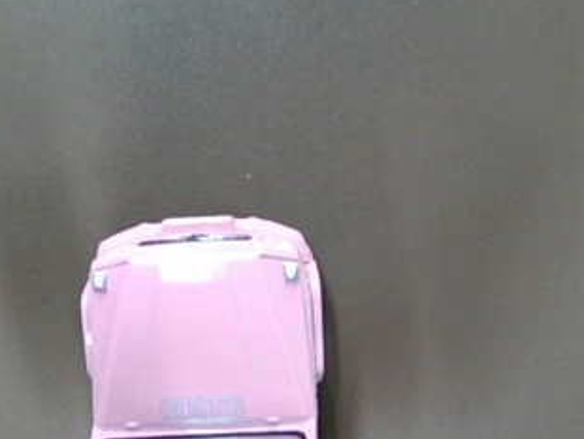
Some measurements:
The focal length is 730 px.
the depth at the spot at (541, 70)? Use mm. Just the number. 167
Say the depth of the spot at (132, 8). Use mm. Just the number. 165
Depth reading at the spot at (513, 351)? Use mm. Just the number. 171
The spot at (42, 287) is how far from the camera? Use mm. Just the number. 168
